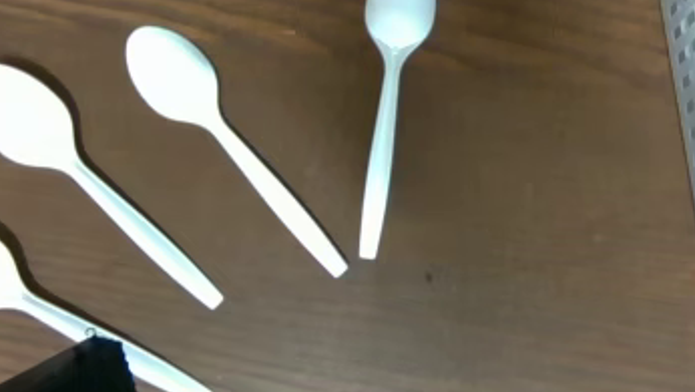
Depth to pixel (304, 354), please. Use mm. Tell me briefly.
Answer:
327 millimetres, roughly.
Between pixel (693, 117) and pixel (77, 47), which is further from where the shot was taken? Tell me briefly.
Answer:
Probably pixel (77, 47).
If I'm looking through this camera, how far away is pixel (7, 167), in mm? Tell me briefly.
Answer:
The camera is 349 millimetres from pixel (7, 167).
